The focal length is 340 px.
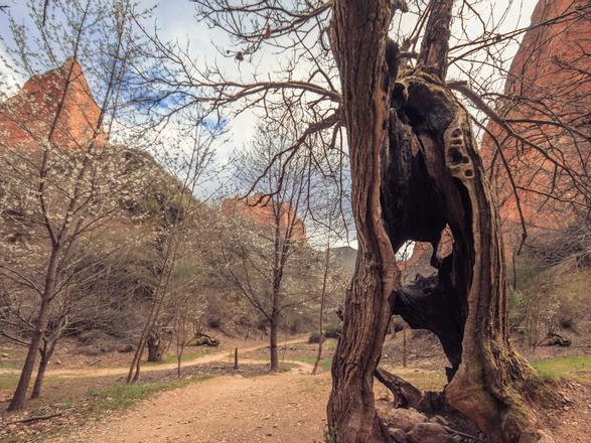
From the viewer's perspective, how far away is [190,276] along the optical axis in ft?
46.6

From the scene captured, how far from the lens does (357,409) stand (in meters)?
2.36

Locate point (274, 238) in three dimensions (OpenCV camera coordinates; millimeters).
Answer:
(-688, 538, 10882)

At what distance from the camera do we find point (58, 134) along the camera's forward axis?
720 centimetres

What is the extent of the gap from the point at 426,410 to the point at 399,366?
9692 millimetres

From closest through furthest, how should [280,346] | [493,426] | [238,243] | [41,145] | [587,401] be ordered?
[493,426] < [587,401] < [41,145] < [238,243] < [280,346]

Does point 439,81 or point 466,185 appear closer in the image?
point 466,185

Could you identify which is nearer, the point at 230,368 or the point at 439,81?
the point at 439,81

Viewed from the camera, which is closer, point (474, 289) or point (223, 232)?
point (474, 289)

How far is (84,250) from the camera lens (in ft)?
28.1

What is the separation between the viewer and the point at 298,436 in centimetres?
369

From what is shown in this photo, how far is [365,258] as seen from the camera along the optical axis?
250 centimetres

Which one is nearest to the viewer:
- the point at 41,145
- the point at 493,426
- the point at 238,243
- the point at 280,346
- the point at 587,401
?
the point at 493,426

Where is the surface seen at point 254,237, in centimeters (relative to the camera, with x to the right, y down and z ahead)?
(-148, 56, 1206)

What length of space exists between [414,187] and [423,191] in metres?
0.08

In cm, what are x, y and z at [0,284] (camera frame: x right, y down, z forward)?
(-660, 141, 745)

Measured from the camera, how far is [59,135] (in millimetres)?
7207

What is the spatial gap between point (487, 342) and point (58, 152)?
8006mm

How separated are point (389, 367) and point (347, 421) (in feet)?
30.9

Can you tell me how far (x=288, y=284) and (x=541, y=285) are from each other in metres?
8.25

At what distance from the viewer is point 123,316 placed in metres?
16.2

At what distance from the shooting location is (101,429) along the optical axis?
4588 mm

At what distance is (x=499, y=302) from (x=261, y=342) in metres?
23.7
